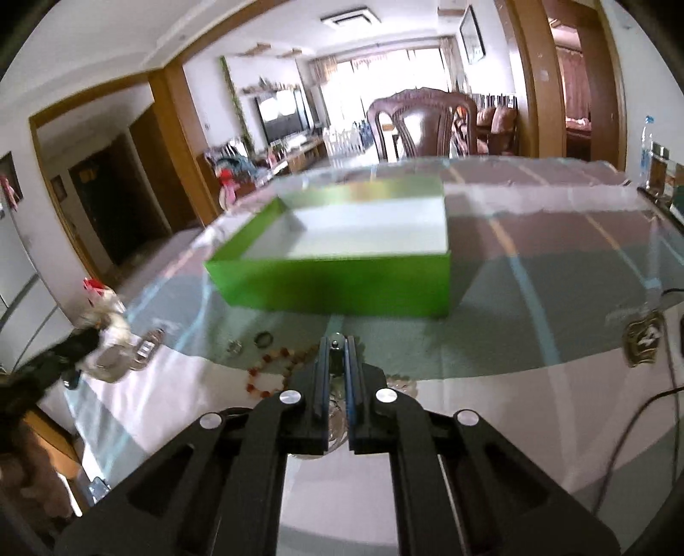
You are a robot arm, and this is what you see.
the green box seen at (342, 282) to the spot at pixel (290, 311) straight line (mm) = 87
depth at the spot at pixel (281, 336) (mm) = 269
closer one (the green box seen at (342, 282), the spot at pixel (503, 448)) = spot at pixel (503, 448)
